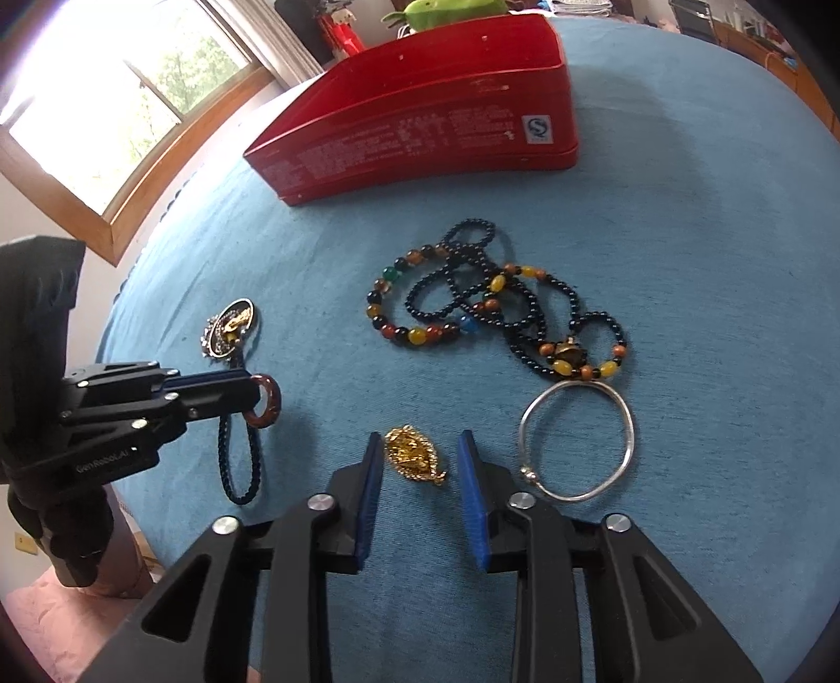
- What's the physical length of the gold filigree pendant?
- ~2.9 cm
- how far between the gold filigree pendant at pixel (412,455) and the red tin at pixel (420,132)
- ~17.8 cm
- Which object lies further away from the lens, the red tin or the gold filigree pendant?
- the red tin
